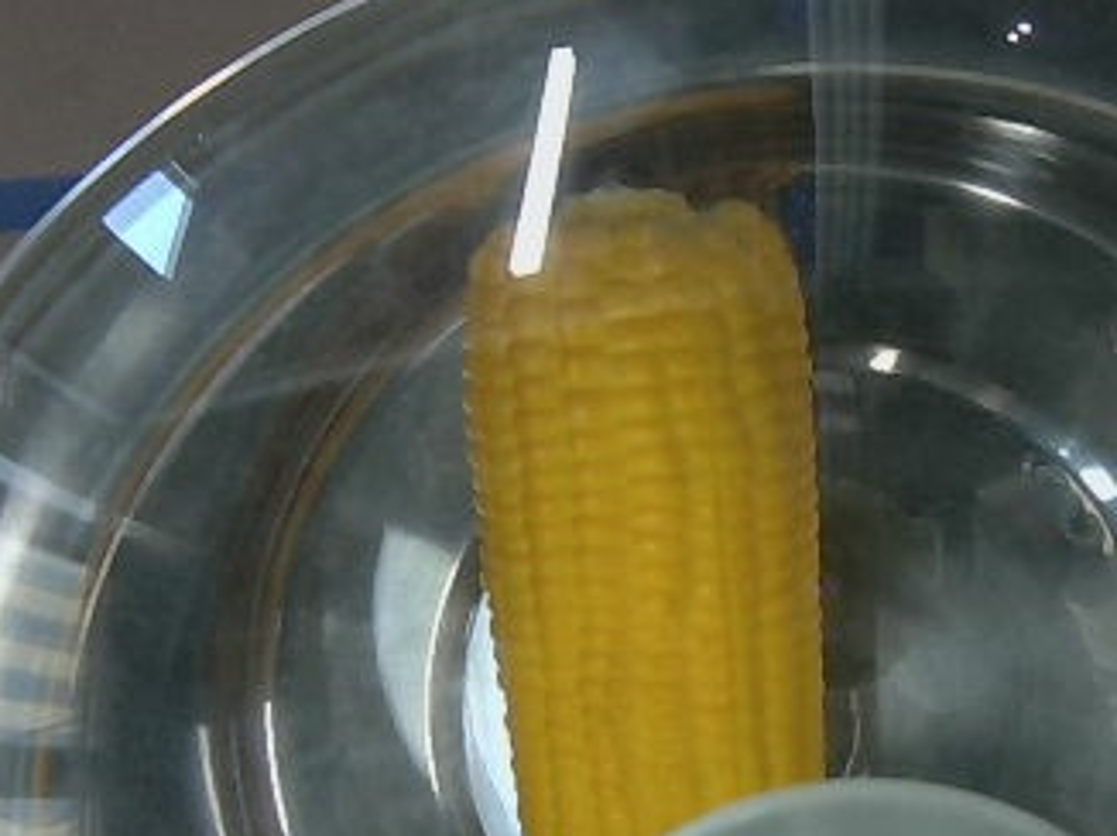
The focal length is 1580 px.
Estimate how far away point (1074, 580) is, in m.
0.277
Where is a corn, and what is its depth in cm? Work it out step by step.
Position in the image: (635, 371)
Opposite edges: (484, 573), (816, 545)
Apparent size = √((816 - 484)² + (573 - 545)²) = 333 px
Physical size ≈ 4.9 cm
Depth = focal length · physical size / apparent size = 1580 · 4.9 / 333 = 23.2 cm
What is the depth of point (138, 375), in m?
0.182
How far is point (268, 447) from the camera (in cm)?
21.1
